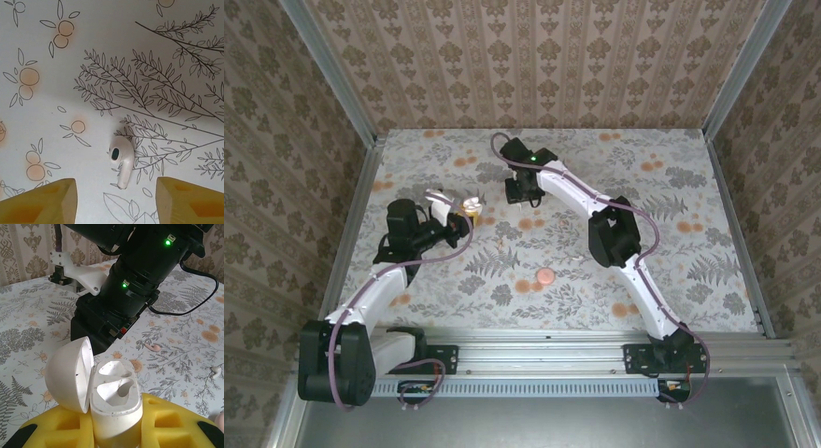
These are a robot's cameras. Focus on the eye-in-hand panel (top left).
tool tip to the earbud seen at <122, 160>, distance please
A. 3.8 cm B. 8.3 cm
A
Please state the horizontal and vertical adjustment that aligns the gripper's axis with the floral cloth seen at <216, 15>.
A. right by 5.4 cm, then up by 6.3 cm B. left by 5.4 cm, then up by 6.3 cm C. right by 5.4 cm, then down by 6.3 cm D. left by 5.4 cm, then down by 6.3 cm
A
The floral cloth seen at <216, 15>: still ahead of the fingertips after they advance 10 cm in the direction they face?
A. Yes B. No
B
